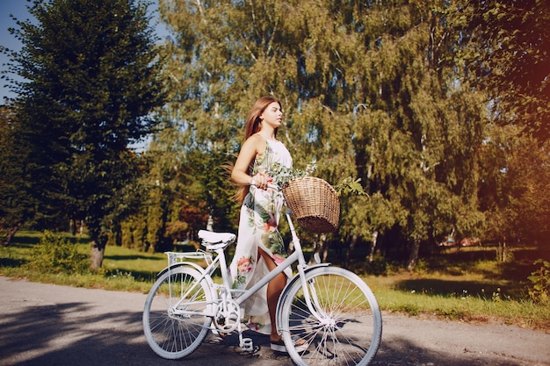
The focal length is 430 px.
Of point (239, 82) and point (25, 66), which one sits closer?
point (25, 66)

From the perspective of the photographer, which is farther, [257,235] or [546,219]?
[546,219]

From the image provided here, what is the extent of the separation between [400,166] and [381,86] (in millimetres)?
4094

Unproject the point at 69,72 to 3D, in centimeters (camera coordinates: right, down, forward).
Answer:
(-527, -284, 1113)

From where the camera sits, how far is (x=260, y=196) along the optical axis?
4.00m

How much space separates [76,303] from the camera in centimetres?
602

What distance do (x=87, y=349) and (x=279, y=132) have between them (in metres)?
16.3

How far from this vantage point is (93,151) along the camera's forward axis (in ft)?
36.7

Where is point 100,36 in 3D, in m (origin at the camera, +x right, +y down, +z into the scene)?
(-4.62, -3.89, 11.48)

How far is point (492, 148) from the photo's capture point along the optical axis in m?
20.9

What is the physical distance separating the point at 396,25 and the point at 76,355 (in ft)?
64.3

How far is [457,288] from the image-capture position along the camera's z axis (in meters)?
16.6

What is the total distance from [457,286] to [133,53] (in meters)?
14.6

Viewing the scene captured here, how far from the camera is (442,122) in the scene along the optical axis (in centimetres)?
1911

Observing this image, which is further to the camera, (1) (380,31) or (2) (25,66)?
(1) (380,31)

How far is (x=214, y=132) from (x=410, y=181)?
9.89 m

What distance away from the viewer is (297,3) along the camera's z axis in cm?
2117

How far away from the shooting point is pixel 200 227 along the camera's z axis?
107 feet

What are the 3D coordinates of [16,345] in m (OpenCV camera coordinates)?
(-2.25, 1.41, 3.76)

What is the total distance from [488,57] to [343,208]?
1203 cm

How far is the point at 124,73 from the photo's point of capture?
11.3 metres

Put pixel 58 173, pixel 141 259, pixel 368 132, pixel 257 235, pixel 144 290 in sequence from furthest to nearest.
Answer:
pixel 141 259
pixel 368 132
pixel 58 173
pixel 144 290
pixel 257 235

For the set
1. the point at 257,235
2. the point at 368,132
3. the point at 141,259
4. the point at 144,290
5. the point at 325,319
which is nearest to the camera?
the point at 325,319
